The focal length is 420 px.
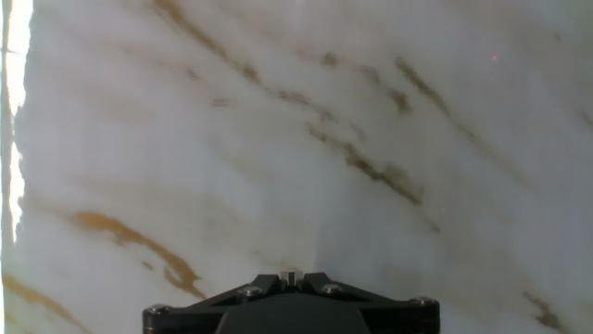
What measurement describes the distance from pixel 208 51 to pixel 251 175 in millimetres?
85

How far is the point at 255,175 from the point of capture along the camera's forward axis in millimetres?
278

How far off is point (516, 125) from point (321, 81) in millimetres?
130

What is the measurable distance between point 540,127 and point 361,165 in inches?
4.63

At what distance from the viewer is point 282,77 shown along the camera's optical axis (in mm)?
272

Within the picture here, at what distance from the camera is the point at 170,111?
0.275 m

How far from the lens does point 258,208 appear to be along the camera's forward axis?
28.0 centimetres

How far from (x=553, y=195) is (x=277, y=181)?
18.2 centimetres

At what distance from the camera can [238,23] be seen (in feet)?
0.884

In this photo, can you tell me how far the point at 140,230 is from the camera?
0.282 meters

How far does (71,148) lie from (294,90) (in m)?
0.152

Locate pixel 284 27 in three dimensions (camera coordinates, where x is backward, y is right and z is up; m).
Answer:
(-0.269, -0.009, 0.087)

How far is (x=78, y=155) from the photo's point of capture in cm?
27.8

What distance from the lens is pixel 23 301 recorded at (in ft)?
0.946

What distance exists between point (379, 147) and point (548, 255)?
5.30 inches

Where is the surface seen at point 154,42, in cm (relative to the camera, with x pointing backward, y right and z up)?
(-27.1, -9.4, 7.8)

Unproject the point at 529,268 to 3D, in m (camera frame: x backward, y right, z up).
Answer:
(-0.281, 0.154, -0.070)

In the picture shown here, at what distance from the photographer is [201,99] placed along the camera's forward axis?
27.4 centimetres
